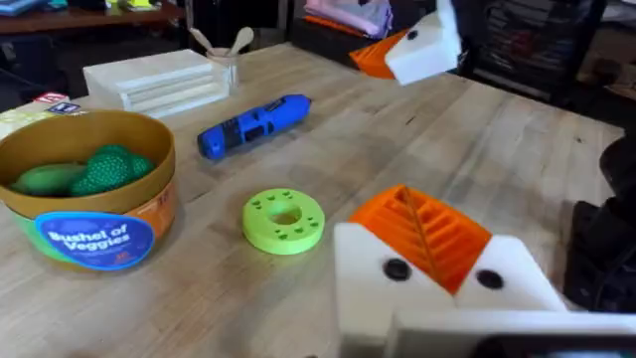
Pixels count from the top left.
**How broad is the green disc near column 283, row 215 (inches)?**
Width-wise, the green disc near column 283, row 215 comes in at 3.4 inches.

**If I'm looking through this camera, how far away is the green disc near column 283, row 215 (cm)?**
The green disc near column 283, row 215 sits 40.7 centimeters from the camera.

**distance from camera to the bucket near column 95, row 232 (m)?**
Relative to the camera, the bucket near column 95, row 232 sits at a depth of 0.281 meters.

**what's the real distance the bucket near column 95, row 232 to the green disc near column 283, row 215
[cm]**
The distance from the bucket near column 95, row 232 to the green disc near column 283, row 215 is 18.4 centimeters.

